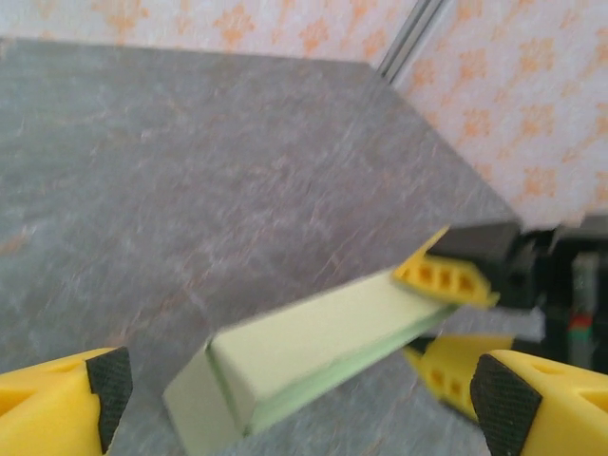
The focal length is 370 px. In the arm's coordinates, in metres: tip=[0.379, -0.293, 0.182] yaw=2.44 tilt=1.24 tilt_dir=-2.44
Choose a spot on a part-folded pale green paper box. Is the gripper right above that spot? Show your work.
Part-folded pale green paper box: pixel (269, 365)
Spot straight below the gripper: (237, 427)
Gap right in the image ≈ 0.006 m
Gap up in the image ≈ 0.019 m
Image right, in the arm's axes = (cos(yaw), sin(yaw)) = (cos(2.44), sin(2.44)) = (-0.764, 0.645)
Image up, in the arm's axes = (-sin(yaw), cos(yaw)) = (-0.645, -0.764)
Move = gap right × image right + gap up × image up = 0.006 × (-0.764, 0.645) + 0.019 × (-0.645, -0.764) = (-0.017, -0.011) m
Target = tip + move = (0.379, -0.293) + (-0.017, -0.011) = (0.362, -0.304) m
Length of the move = √((-0.017)² + (-0.011)²) = 0.02025 m
Lined up (within 0.02 m)? 0.02025 ≥ 0.02, so no
